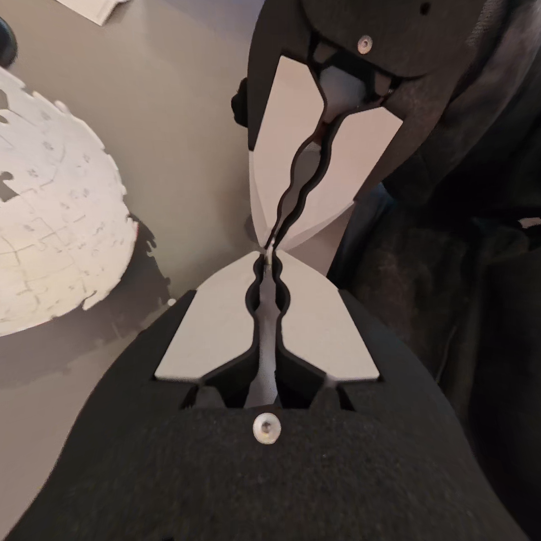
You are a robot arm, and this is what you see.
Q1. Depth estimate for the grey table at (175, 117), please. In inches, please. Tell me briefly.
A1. That's 8.4 in.

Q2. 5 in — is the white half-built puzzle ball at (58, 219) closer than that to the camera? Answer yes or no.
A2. no

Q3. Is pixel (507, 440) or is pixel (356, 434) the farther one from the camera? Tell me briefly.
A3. It's pixel (507, 440).

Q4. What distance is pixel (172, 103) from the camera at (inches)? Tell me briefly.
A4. 8.5 in or so.

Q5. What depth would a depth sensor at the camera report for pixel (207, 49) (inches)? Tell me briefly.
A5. It's 9.6 in away.

